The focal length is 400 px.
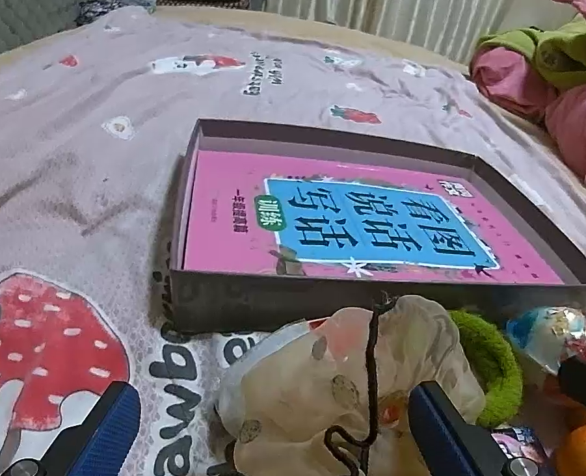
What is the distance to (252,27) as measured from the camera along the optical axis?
1057 millimetres

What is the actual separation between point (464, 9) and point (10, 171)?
3.15m

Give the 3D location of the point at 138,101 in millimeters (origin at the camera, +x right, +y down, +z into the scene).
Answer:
(-176, -162, 423)

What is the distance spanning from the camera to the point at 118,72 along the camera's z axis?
498 mm

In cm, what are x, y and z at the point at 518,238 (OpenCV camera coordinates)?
(20.3, -0.3, 32.3)

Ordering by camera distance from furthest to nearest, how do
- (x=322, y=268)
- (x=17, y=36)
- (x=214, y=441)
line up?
(x=17, y=36) > (x=322, y=268) > (x=214, y=441)

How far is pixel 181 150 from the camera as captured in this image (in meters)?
0.35

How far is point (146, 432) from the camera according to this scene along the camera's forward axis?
0.452ft

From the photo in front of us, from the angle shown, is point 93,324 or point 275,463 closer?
point 275,463

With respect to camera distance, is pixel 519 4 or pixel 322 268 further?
pixel 519 4

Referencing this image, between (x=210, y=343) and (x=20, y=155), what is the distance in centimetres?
25.3

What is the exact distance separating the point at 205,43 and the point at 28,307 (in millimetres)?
709

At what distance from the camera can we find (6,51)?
70.1 cm

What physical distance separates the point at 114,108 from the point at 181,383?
340mm

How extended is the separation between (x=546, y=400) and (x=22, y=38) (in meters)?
1.18

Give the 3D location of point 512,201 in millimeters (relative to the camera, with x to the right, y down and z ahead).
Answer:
(219, -41, 358)

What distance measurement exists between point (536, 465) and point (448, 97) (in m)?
0.78

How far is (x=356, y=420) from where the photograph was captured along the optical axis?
0.11 meters

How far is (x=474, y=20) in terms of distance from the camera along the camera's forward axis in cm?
251.6

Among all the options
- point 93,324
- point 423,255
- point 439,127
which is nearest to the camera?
point 93,324

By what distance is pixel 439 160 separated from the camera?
0.41 metres

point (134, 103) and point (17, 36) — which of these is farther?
point (17, 36)

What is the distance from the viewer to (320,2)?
8.104 ft
